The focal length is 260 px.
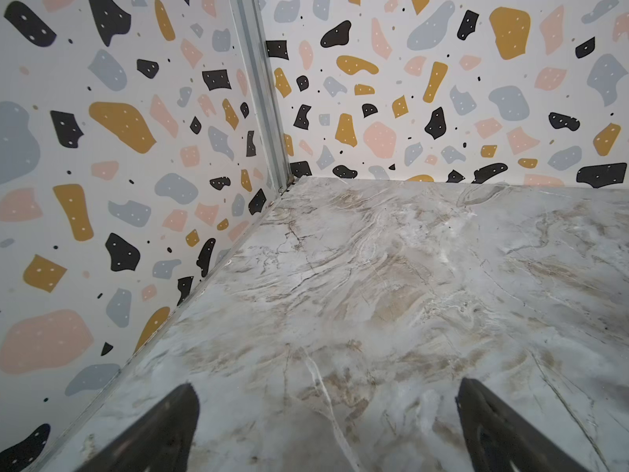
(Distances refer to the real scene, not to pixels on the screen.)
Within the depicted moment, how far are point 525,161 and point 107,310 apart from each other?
593mm

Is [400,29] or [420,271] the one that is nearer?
[420,271]

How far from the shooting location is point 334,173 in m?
0.537

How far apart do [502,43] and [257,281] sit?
0.431m

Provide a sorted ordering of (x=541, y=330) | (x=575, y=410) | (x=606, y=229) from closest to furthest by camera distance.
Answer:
(x=575, y=410) → (x=541, y=330) → (x=606, y=229)

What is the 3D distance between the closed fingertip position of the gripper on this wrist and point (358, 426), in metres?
0.115

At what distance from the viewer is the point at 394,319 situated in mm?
242

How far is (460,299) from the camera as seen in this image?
248 millimetres

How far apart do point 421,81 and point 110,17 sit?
384 millimetres

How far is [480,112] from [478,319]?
0.316m

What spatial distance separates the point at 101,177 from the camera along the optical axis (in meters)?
0.282

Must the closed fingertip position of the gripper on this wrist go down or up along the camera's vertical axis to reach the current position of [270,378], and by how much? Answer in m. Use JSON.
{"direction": "down", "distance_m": 0.055}

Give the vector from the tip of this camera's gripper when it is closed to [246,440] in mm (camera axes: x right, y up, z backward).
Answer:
(-52, -80, -93)

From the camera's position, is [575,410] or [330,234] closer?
[575,410]

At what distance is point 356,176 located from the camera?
0.523 metres

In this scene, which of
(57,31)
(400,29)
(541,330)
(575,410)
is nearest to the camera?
(575,410)

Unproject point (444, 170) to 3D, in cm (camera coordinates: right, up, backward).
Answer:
(23.0, 10.6, -45.9)

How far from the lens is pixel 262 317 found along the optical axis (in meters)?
0.269

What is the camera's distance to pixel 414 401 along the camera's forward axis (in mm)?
185

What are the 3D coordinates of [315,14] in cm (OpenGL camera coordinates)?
(0.4, 30.6, -41.0)

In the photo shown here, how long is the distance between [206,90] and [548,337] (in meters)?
0.475

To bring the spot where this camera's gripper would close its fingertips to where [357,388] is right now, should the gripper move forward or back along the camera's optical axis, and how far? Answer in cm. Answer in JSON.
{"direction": "forward", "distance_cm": 10.8}

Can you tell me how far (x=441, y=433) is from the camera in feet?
0.550

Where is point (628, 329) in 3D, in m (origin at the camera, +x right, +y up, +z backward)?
(0.256, -0.070, -0.200)

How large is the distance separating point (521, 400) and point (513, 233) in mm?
199

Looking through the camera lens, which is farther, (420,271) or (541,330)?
(420,271)

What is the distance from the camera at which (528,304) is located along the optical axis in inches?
9.12
